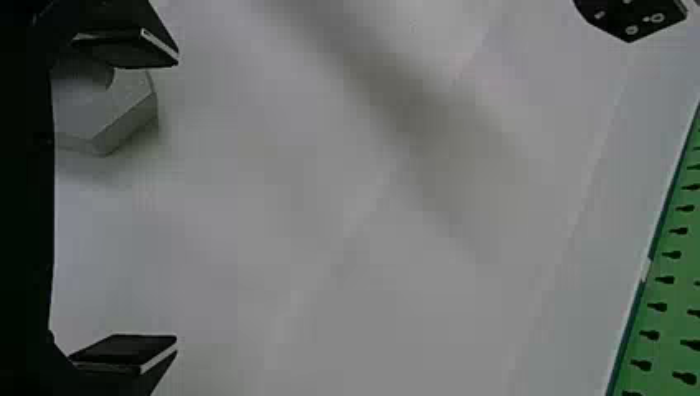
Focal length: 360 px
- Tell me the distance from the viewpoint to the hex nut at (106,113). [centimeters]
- 22.4 centimeters.
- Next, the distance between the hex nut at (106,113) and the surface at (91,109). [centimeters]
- 0.8 centimeters.
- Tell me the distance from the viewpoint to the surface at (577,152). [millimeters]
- 547 millimeters.
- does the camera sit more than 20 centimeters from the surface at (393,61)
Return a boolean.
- True
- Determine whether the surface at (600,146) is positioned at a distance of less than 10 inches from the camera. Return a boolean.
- False
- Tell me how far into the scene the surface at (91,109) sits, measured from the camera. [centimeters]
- 22.1 centimeters.
